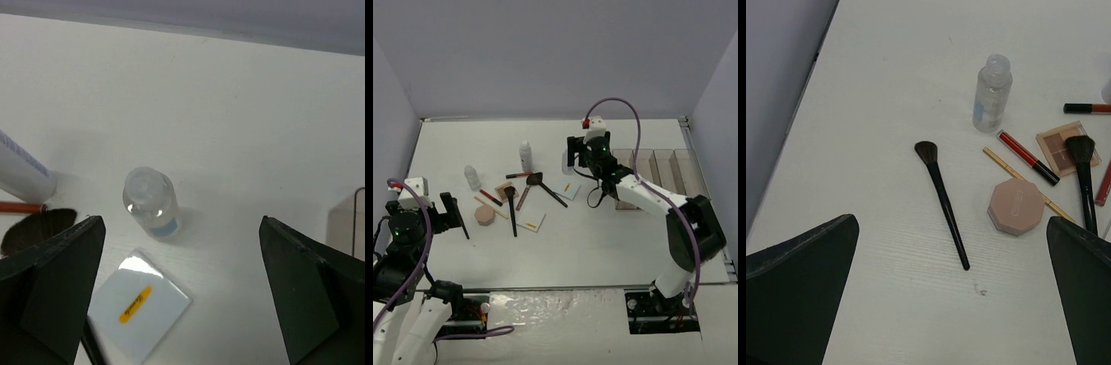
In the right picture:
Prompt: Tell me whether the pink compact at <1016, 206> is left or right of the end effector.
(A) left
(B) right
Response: (B)

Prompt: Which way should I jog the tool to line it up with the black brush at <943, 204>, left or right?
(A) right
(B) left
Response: (B)

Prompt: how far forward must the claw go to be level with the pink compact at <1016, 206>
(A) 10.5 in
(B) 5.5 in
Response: (B)

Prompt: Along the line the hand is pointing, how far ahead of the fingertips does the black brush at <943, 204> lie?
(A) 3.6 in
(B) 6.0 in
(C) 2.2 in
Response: (B)

